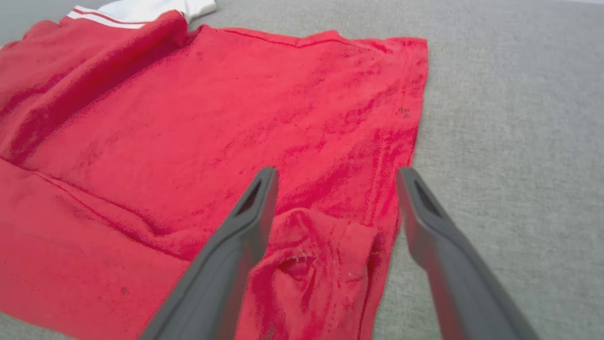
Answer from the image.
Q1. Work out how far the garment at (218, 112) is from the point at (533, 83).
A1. My estimate is 22.2 centimeters.

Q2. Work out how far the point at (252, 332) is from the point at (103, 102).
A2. My estimate is 20.7 centimeters.

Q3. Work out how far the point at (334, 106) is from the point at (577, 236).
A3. My estimate is 15.2 centimeters.

